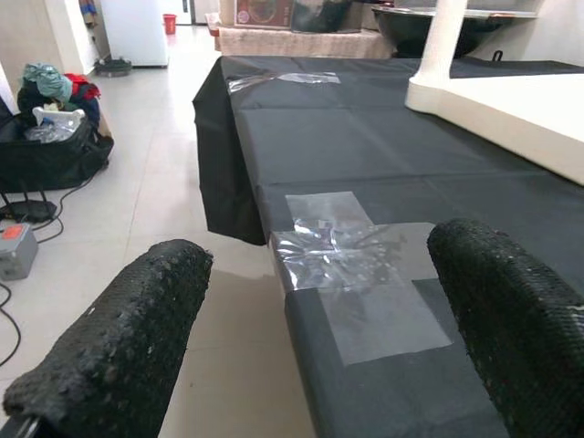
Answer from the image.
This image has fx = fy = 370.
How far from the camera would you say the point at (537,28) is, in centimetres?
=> 101.5
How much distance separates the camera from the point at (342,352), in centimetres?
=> 17.4
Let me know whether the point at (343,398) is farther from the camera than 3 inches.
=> Yes.
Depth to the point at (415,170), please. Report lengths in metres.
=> 0.345
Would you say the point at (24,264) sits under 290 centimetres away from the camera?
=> Yes.
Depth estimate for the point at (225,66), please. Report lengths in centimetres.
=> 68.4
